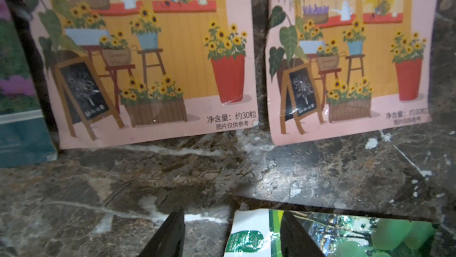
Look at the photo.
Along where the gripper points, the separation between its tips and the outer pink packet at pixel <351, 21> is 6 cm.
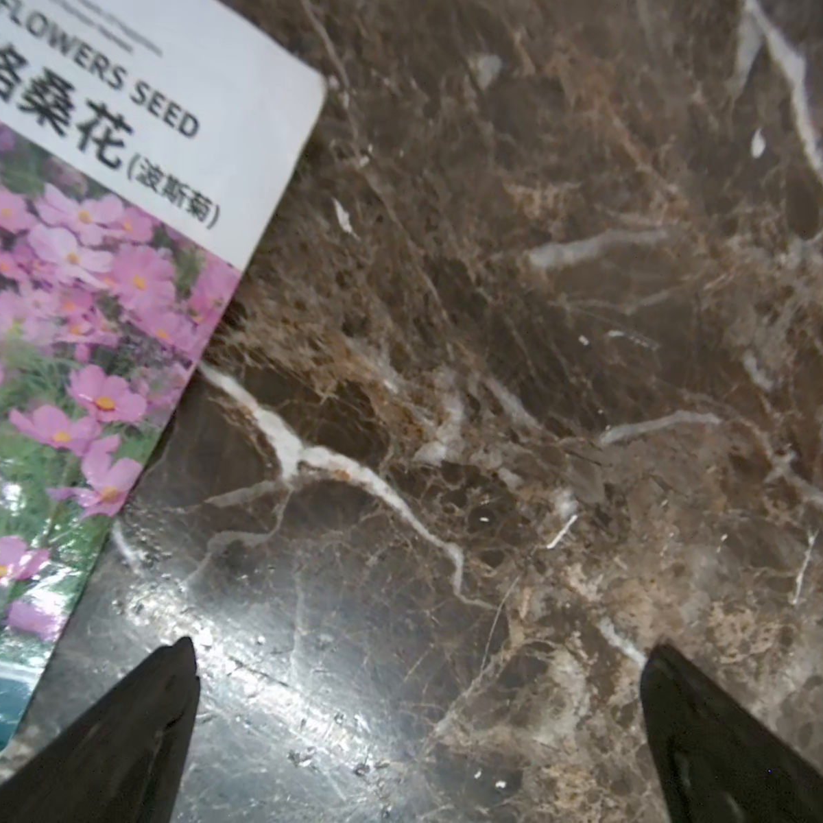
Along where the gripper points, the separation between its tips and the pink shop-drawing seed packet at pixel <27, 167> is 4 cm.
